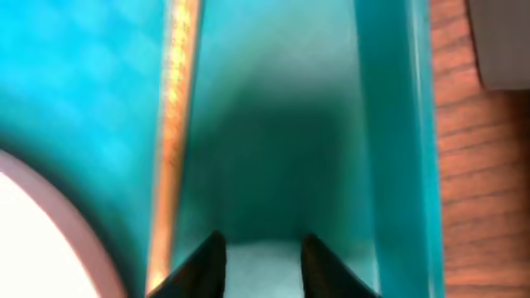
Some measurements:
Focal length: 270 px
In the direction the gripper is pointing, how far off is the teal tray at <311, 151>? ~1.7 centimetres
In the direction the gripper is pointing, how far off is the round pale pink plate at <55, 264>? ~0.6 centimetres
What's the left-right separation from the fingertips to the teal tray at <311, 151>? Right: 1.8 centimetres
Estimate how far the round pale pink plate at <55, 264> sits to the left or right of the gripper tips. Left: 8.3 centimetres
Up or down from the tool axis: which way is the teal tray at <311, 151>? Up
